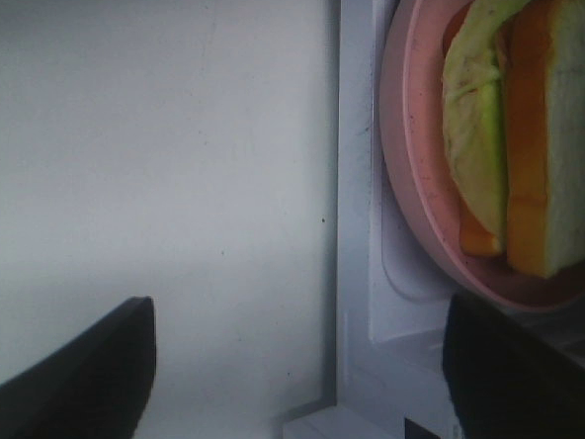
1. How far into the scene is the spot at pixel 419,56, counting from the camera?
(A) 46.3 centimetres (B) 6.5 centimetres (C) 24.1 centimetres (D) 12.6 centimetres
C
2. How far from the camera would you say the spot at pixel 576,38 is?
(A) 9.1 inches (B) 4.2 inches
A
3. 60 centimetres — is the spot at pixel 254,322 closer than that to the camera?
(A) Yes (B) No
A
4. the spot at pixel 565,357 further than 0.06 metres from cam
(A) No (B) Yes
B
